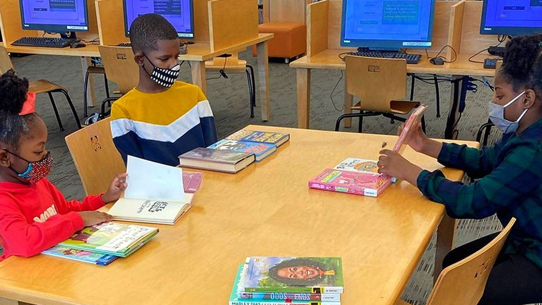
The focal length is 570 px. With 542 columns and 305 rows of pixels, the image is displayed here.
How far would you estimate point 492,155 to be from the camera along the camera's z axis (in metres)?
1.70

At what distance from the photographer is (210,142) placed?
2.18 meters

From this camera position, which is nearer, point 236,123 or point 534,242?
point 534,242

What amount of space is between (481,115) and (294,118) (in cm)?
148

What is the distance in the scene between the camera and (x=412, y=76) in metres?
3.62

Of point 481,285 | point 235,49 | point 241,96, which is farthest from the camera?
point 241,96

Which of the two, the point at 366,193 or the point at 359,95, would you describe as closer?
the point at 366,193

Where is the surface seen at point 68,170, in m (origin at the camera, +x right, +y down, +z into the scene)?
(-1.30, 0.12, 3.66)

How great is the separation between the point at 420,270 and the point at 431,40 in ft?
5.48

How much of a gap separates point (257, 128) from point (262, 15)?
18.3ft

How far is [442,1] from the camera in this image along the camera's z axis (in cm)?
350

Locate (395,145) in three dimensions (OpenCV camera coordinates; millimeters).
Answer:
(366, -22, 1677)

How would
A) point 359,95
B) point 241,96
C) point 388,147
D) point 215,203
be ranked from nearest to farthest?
point 215,203 < point 388,147 < point 359,95 < point 241,96

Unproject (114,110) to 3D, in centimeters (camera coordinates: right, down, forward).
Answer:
(-53, -14, 193)

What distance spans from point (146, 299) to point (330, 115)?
3.75m

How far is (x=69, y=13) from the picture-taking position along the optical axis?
4314mm

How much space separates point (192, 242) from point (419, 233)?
50 cm

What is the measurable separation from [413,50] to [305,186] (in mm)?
2352

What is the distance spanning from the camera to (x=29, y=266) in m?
1.18

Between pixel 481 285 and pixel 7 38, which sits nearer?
pixel 481 285

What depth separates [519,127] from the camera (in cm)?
155

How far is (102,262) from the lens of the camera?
1.17 m

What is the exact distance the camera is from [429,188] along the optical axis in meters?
1.44
